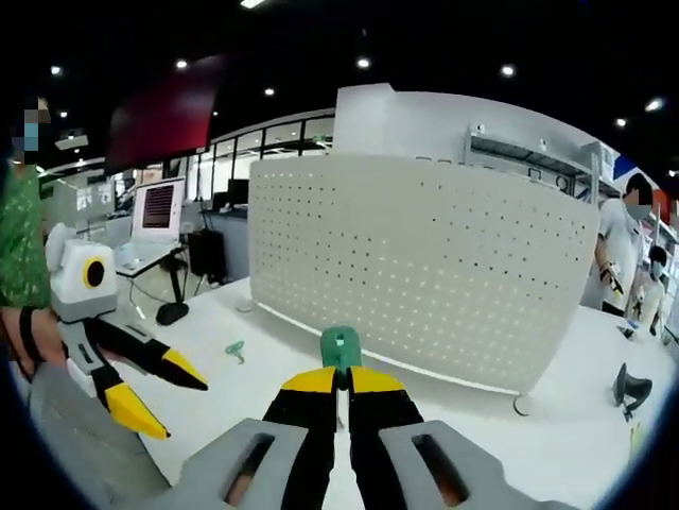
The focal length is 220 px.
Need depth of the spot at pixel (372, 132) from the camera. Measure in centimetres. Answer: 239 cm.
Could you estimate how far the spot at pixel (345, 106) is from the camera (centimetres)? Answer: 242 cm.
How far are the spot at pixel (348, 234) and the spot at pixel (262, 129) from each other (centimetres)? Answer: 488 cm.
How much further from the lens than the spot at pixel (348, 234) is the spot at pixel (212, 279) (centimetres)? Answer: 194 cm.
What distance separates the spot at pixel (437, 323) from the camera (centimetres)? Answer: 35 cm.
So how far away from us is the spot at pixel (262, 129) in this picture (centimetres)? Answer: 397 cm.
From this vantage point, how far off is the spot at pixel (470, 370) (centimetres)? Answer: 33 cm.
